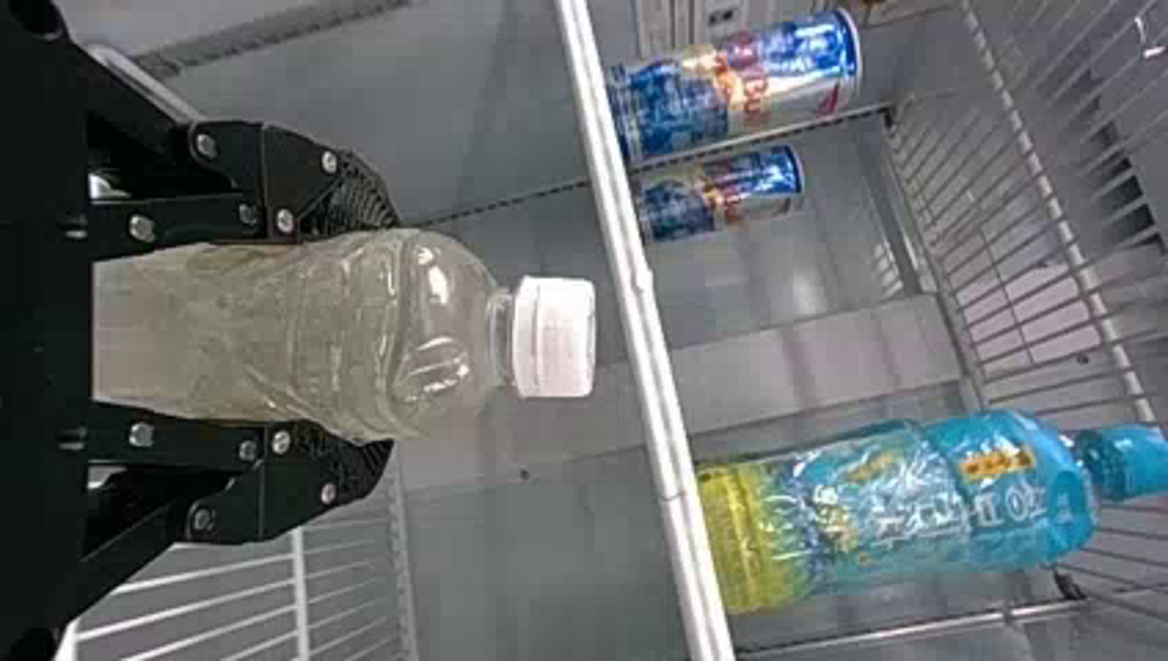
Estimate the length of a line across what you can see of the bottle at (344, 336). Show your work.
Real size ≈ 4.6 cm
Edges: (344, 238), (344, 436)
Size in the image = 436 - 238 = 198 px
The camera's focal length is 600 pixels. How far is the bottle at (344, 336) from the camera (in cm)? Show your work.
Distance = focal length × real size / size in the image = 600 × 4.6 / 198 = 13.9 cm
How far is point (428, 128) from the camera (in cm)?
49.4
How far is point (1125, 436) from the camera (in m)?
0.26
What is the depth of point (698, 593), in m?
0.22
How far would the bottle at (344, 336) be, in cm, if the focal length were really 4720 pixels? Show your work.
Distance = focal length × real size / size in the image = 4720 × 4.6 / 198 = 109.7 cm
